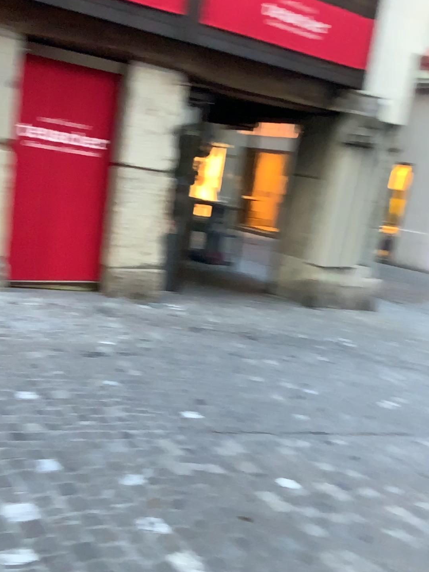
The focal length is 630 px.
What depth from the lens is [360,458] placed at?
364cm

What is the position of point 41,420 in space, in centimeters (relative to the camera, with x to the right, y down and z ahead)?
(-88, 69, 318)

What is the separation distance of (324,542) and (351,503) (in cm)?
48

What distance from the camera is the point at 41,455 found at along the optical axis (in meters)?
2.79

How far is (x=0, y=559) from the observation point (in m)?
1.99

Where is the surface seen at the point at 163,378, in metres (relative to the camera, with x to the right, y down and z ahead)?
(-0.35, 0.63, 4.31)

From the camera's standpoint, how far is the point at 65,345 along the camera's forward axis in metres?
4.49

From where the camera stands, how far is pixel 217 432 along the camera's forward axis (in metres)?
3.58

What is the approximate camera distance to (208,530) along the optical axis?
2.48m

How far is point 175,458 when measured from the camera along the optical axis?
309cm

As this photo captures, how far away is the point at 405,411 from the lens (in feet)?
15.7

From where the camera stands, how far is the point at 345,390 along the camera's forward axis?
4.98 meters

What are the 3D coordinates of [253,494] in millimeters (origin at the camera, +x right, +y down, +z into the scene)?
(178, 960, 2882)
